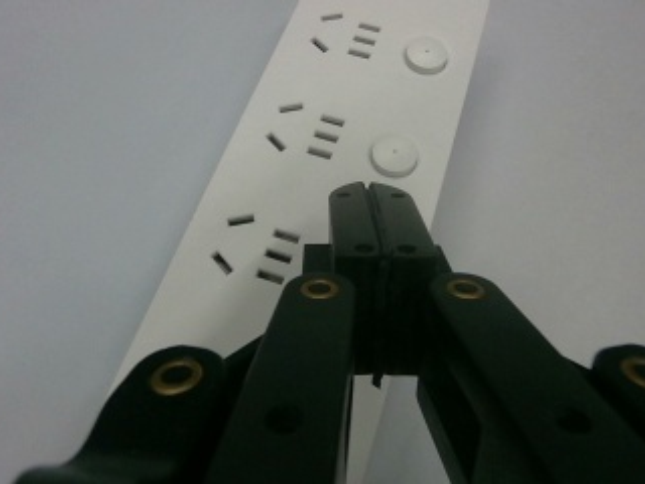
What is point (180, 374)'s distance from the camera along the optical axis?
0.208ft

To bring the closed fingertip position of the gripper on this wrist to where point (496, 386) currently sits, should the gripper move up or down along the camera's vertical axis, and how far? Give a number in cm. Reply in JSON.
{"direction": "down", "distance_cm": 2.3}

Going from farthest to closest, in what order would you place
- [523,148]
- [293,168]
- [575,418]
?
[523,148] > [293,168] > [575,418]

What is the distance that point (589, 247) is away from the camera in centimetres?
15.7

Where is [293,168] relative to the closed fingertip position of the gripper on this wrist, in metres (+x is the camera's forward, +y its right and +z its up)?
(0.031, -0.017, 0.019)

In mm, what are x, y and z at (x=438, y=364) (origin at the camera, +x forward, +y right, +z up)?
(73, 20, -21)

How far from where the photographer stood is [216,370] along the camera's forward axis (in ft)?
0.21

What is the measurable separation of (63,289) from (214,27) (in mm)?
130

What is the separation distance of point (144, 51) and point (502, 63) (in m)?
0.16

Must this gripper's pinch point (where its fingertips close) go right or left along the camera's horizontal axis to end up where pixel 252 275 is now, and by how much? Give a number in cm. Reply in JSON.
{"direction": "left", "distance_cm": 2.8}

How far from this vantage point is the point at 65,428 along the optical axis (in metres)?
0.14

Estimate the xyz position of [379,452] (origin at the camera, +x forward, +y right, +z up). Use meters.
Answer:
(0.135, 0.018, -0.065)

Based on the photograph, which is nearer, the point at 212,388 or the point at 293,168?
the point at 212,388

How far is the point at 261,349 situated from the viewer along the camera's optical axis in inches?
2.48

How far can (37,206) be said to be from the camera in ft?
0.55

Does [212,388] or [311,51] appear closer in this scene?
[212,388]

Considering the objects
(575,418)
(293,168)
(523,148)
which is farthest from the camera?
(523,148)

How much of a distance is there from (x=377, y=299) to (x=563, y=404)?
3.8 centimetres

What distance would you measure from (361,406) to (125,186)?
126 mm

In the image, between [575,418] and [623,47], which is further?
[623,47]

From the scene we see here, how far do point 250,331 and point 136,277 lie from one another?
6.1cm

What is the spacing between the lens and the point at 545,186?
16.7 cm

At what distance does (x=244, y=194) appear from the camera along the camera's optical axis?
136 mm

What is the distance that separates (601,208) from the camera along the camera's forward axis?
163mm

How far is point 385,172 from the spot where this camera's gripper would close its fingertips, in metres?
0.04

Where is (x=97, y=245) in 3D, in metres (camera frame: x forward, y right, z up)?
(0.162, -0.082, -0.001)

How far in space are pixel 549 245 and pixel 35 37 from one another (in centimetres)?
23.7
